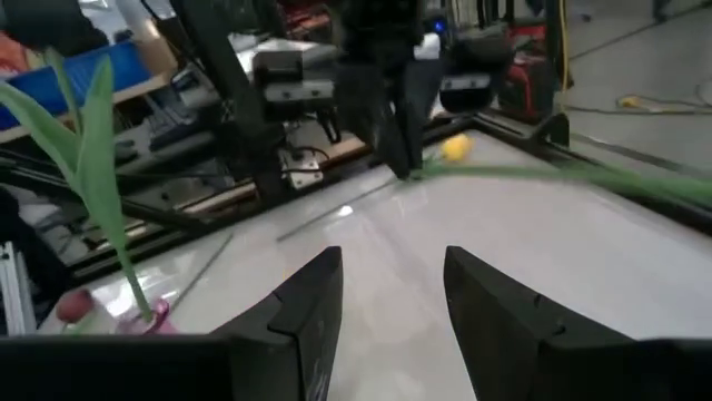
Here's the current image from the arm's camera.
The axial distance from the jaws to the leaf at pixel (58,140) is 96 mm.
Aligning the fingers with the leaf at pixel (58,140), as seen in the wrist camera, takes a vertical move of 19 mm up.
Horizontally, the leaf at pixel (58,140) is offset from the gripper to the left.
